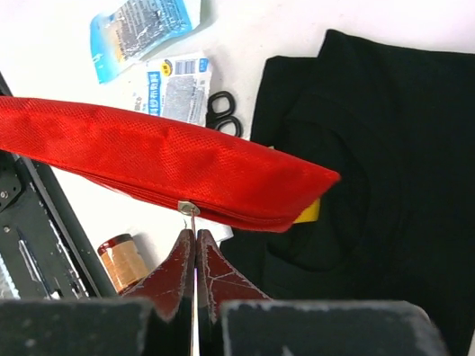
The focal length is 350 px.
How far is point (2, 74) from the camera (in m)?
0.57
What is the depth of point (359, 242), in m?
0.30
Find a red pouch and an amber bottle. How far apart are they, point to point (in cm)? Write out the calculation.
Red pouch: at (121, 149), depth ~ 13.5 cm
Amber bottle: at (122, 257), depth ~ 40.6 cm
Difference in the image plane ~ 10.7 cm
Depth difference = 40.6 - 13.5 = 27.1 cm
Total distance = sqrt(difference in the image plane**2 + depth difference**2) = sqrt(10.7**2 + 27.1**2) = 29.1 cm
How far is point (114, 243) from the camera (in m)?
0.41
